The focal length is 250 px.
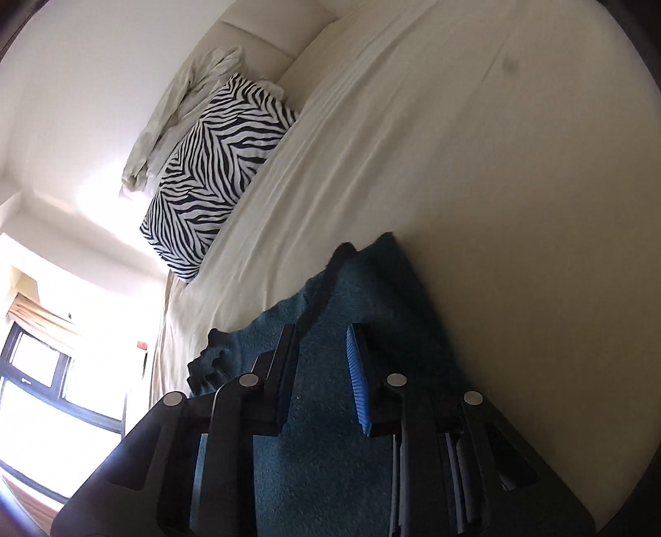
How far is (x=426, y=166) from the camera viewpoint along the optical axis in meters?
0.14

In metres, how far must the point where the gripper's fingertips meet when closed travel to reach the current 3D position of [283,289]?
0.10

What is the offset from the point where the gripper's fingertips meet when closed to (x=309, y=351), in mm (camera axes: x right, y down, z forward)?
(-11, 15, 22)

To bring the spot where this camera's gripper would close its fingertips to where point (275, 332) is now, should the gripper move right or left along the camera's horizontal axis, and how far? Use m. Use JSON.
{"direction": "left", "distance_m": 0.041}

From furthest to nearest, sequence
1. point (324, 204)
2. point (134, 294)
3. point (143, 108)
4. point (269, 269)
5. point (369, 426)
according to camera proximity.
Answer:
point (134, 294)
point (143, 108)
point (269, 269)
point (324, 204)
point (369, 426)

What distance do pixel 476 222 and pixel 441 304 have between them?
42 millimetres

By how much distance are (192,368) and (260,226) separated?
8.74 inches

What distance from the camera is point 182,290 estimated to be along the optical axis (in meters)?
0.75

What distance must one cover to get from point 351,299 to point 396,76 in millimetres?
236

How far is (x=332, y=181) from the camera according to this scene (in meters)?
0.22

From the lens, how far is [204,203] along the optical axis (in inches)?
23.02

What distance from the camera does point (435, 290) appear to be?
110 millimetres

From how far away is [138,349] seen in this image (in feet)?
6.87

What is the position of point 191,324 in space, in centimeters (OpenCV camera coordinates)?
(-28.7, 12.0, 48.9)

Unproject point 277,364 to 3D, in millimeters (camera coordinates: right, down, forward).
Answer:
(-17, 35, 89)

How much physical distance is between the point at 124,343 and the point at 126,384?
0.45 metres

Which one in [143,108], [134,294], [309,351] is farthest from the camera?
[134,294]

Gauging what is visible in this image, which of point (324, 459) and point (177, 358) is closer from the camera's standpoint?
point (324, 459)

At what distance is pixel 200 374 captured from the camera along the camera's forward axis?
11.21 inches

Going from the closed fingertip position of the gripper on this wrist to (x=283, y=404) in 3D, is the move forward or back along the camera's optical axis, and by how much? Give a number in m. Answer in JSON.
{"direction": "back", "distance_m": 0.056}

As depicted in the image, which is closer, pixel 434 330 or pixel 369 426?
pixel 369 426

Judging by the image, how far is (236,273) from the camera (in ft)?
1.13

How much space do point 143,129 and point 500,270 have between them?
0.94 metres

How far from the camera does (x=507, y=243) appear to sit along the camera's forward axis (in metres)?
0.09

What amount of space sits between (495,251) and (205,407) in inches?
4.93

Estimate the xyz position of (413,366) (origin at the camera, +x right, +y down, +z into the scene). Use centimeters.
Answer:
(3.7, 4.1, 9.7)

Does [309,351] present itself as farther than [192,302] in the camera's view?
No
